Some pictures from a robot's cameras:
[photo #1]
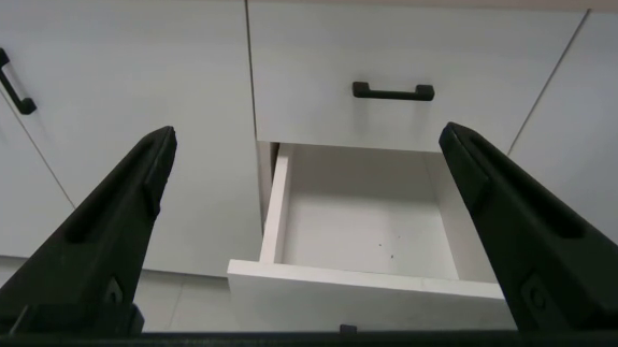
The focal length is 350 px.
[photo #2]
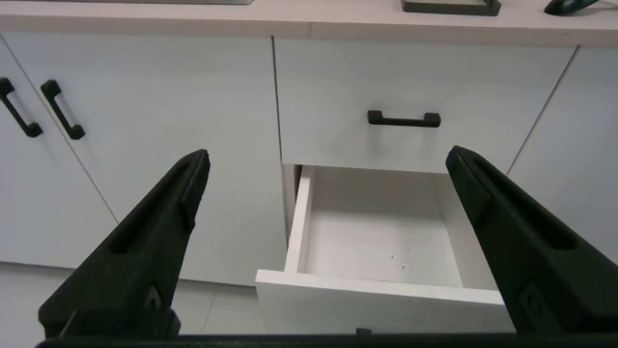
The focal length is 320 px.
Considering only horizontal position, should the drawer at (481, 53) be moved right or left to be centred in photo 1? Left
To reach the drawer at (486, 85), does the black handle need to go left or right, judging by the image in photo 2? Right
